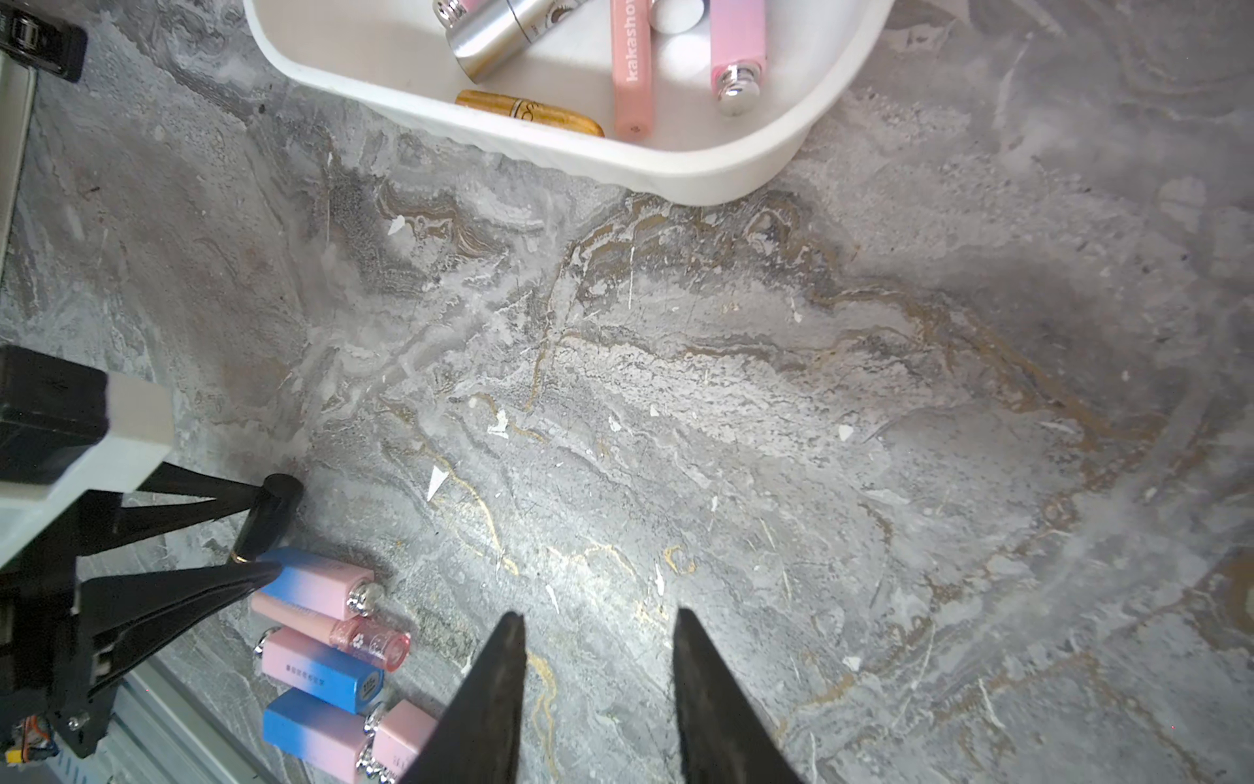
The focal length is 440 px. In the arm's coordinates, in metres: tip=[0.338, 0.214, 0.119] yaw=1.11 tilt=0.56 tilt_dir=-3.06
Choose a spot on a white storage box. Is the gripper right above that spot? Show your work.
White storage box: pixel (368, 50)
Spot straight below the gripper: (678, 510)
Offset right in the image: about -0.152 m
Offset up in the image: about 0.208 m
Image right, in the arm's axes = (cos(yaw), sin(yaw)) = (cos(1.11), sin(1.11)) = (0.445, 0.896)
Image up, in the arm's axes = (-sin(yaw), cos(yaw)) = (-0.896, 0.445)
Move = offset right * image right + offset up * image up = -0.152 * (0.445, 0.896) + 0.208 * (-0.896, 0.445) = (-0.254, -0.044) m
New position = tip + move = (0.338, 0.214) + (-0.254, -0.044) = (0.084, 0.170) m
Distance to move = sqrt((-0.254)^2 + (-0.044)^2) = 0.258 m
Lined up (within 0.02 m)? 0.258 >= 0.02, so no
